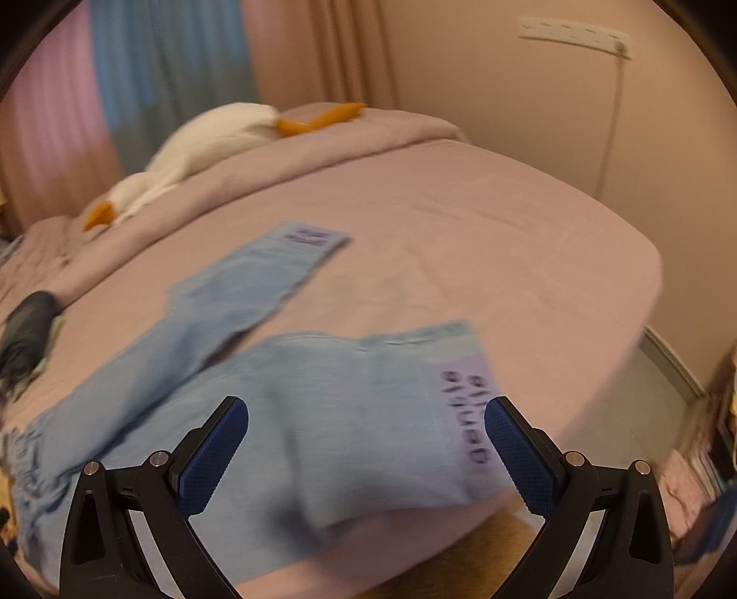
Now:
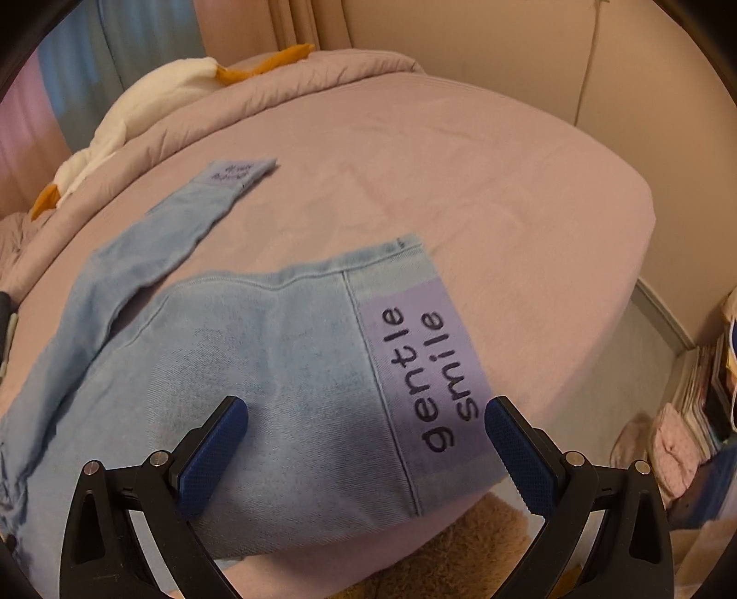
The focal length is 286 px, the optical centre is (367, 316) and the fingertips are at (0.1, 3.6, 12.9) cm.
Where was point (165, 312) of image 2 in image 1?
[269, 357]
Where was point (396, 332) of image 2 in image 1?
[453, 387]
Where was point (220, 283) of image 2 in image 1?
[322, 340]
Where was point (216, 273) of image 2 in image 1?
[315, 333]
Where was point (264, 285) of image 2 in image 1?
[356, 346]
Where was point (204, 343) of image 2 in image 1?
[311, 387]
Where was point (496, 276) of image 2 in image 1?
[523, 349]
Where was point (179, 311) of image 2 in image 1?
[286, 360]
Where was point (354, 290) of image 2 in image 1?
[424, 357]
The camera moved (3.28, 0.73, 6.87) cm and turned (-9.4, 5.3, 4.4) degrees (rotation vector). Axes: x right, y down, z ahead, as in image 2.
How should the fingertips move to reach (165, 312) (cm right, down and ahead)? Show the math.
Same point in image 1: (269, 357)
Lens distortion: too large to triangulate
Depth ≈ 15.7 cm
Right of the camera ≈ -13.6 cm
Down from the camera ≈ -0.2 cm
From the fingertips = (right, down, depth) - fingertips = (-13.6, -0.2, 15.7) - (0.1, 3.6, 12.9) = (-13.7, -3.8, 2.8) cm
Would the fingertips close on that exact spot? no
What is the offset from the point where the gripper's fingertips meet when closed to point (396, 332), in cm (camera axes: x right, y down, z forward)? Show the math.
Same point in image 1: (453, 387)
Lens distortion: too large to triangulate
Depth ≈ 14.4 cm
Right of the camera = (x - centre x) * depth / focal length = (396 - 367) * 14.4 / 286 = 1.5 cm
Down from the camera = (y - centre y) * depth / focal length = (332 - 316) * 14.4 / 286 = 0.8 cm
From the fingertips = (right, down, depth) - fingertips = (1.5, 0.8, 14.4) - (0.1, 3.6, 12.9) = (1.4, -2.8, 1.5) cm
Would the fingertips close on that exact spot? no
